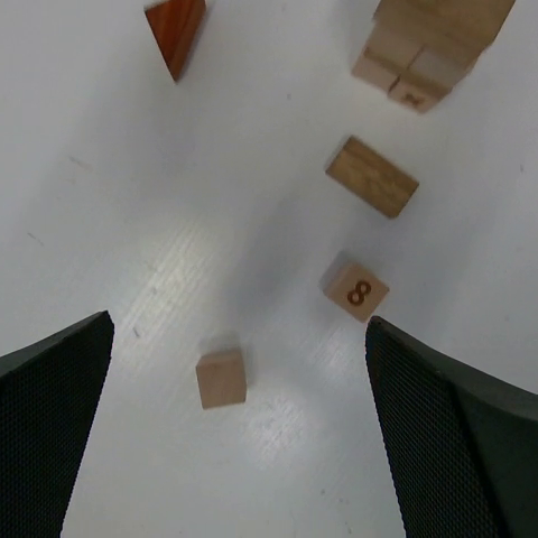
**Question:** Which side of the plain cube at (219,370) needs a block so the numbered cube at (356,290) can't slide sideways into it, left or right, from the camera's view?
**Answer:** right

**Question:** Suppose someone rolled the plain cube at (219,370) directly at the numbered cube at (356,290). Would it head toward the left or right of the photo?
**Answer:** right

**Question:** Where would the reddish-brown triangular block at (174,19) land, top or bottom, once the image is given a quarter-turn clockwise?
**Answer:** top

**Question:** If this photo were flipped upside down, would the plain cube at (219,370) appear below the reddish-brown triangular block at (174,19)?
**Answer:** no

